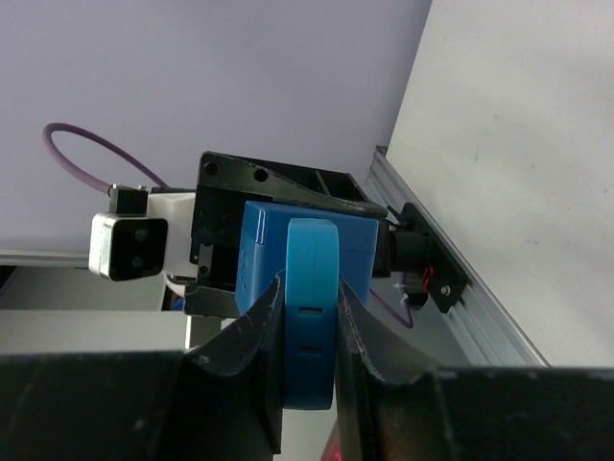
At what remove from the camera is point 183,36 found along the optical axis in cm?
60.6

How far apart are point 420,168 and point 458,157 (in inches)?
4.02

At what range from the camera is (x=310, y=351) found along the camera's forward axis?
0.385 feet

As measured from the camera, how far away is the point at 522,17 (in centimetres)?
42.0

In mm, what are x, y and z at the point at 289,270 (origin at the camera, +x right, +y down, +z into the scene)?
(-8, 11, 119)

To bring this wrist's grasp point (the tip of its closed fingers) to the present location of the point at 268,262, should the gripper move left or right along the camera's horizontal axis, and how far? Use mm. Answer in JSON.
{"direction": "left", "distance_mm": 20}

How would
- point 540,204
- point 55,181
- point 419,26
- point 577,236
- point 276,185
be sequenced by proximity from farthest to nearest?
point 55,181, point 419,26, point 540,204, point 577,236, point 276,185

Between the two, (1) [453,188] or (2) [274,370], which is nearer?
(2) [274,370]

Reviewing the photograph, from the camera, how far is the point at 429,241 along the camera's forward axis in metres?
0.559

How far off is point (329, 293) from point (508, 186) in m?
0.388

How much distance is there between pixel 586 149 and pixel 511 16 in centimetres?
20.4

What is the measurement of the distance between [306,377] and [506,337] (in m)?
0.379

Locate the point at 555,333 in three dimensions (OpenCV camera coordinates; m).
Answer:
(0.233, 0.094, 0.360)

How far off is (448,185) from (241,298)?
0.436m

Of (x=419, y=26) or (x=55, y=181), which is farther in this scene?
(x=55, y=181)

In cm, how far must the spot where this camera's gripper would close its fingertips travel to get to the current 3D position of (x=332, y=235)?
3.3

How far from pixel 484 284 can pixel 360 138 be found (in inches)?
16.37

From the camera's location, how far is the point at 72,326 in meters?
2.495

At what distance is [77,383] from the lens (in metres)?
0.032

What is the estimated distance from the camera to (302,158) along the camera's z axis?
0.769m

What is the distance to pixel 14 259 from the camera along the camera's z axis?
76.7cm

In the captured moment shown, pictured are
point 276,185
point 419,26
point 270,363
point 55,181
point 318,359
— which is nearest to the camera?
point 270,363

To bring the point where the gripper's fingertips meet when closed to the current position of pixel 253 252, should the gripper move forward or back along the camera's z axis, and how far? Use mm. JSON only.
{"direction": "forward", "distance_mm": 26}

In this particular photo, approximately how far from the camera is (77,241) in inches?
30.94

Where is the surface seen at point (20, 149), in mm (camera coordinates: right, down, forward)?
(-522, -154, 661)

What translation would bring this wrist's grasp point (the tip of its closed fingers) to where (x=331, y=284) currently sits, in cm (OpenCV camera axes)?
(0.7, -0.3, -3.1)

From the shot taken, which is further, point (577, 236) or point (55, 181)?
point (55, 181)
